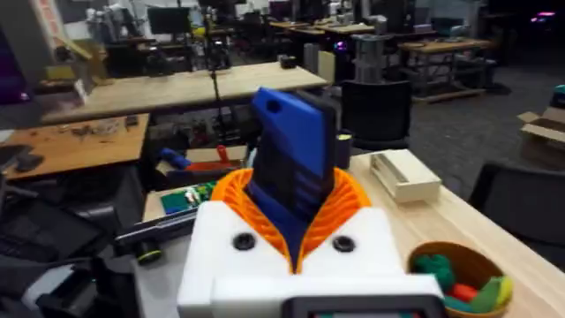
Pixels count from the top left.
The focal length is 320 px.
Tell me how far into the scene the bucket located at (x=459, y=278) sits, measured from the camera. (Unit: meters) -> 0.53 m
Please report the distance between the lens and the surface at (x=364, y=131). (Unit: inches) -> 80 in
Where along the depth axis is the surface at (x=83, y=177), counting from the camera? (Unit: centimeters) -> 146 cm
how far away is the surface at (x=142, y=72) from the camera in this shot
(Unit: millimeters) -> 3931 mm
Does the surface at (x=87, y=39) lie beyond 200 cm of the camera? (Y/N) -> Y
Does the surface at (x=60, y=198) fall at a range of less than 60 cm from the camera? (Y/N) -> N
